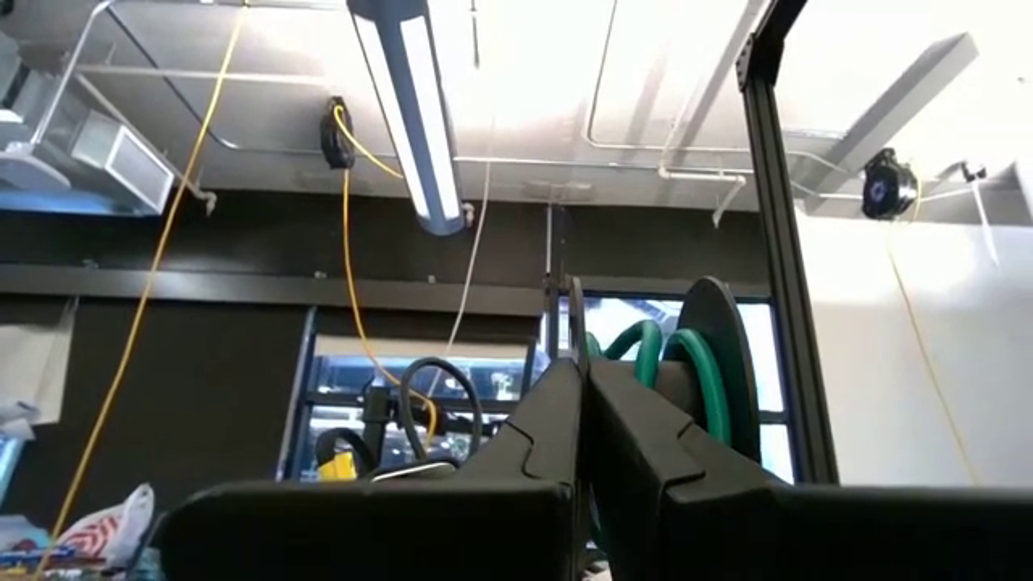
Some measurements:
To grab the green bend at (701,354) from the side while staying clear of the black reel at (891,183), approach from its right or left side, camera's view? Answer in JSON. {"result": "left"}
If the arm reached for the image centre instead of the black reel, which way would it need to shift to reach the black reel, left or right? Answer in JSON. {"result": "right"}
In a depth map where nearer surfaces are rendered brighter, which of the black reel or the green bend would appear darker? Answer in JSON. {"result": "the black reel"}
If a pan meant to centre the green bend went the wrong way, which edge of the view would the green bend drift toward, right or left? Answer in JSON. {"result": "right"}
